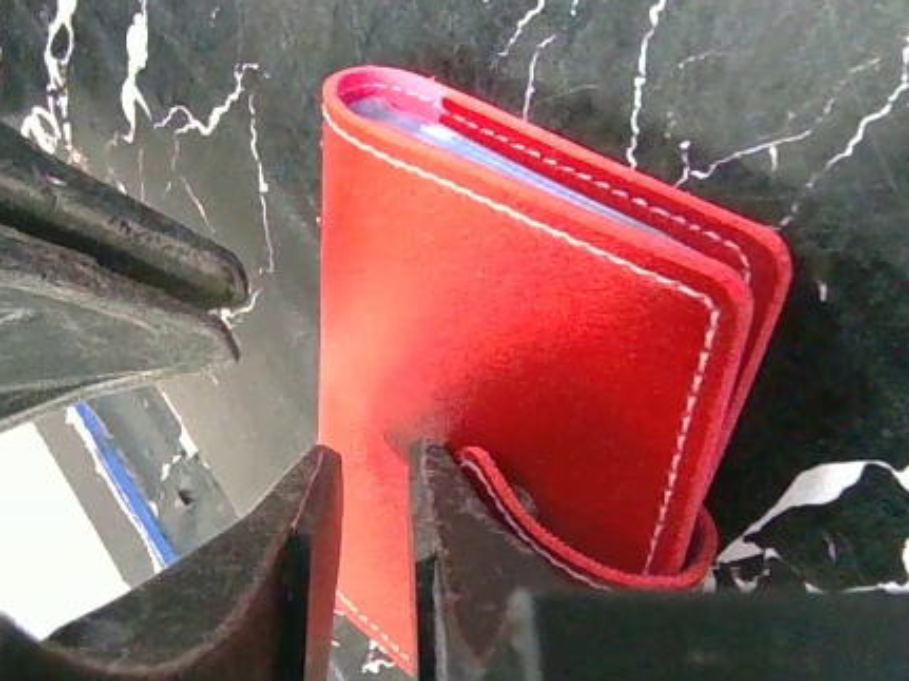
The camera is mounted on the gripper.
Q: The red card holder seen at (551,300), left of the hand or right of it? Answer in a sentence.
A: The side of the gripper that the red card holder seen at (551,300) is on is the right.
